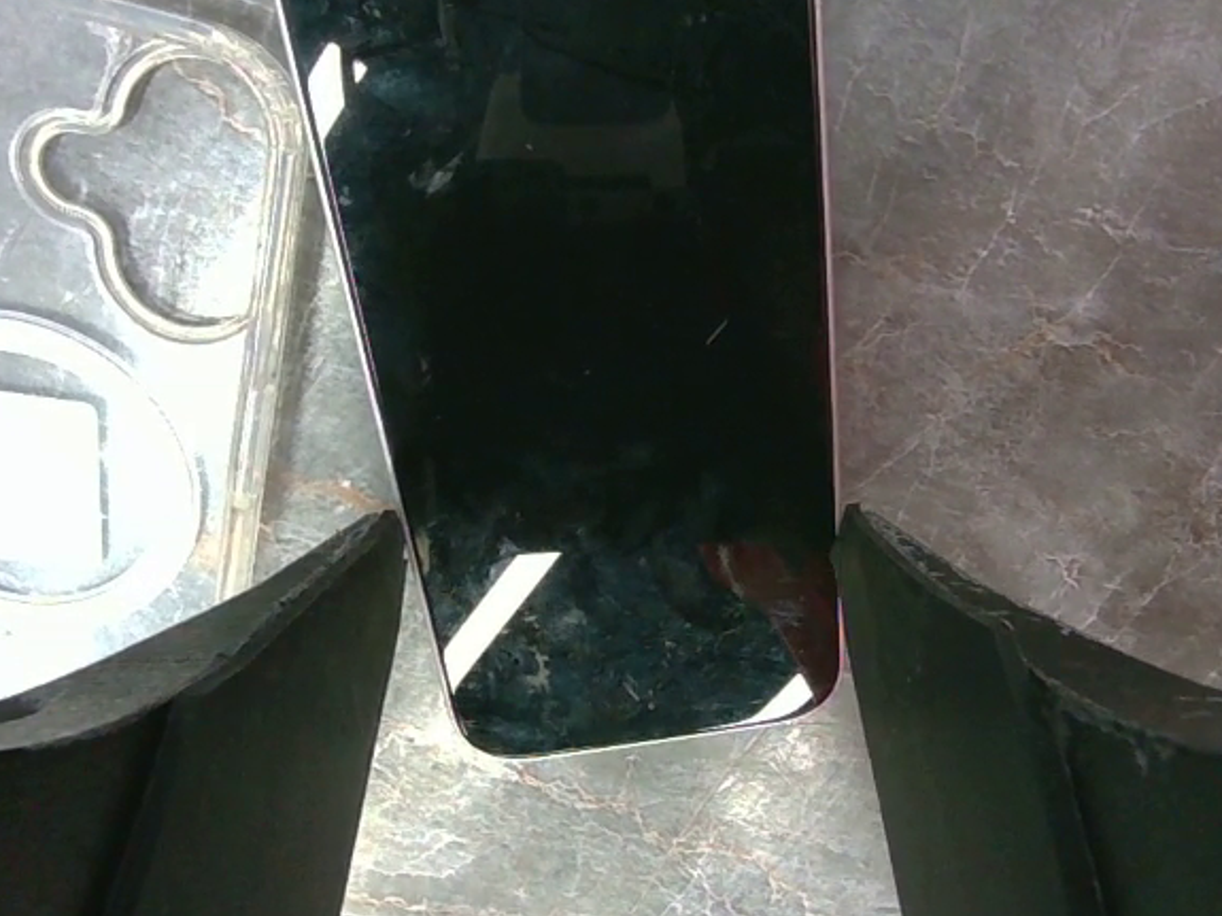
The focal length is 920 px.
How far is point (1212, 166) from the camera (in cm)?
14.3
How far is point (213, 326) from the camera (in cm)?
14.1
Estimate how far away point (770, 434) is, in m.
0.148
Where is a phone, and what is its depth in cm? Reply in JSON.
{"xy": [553, 56], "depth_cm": 12.6}
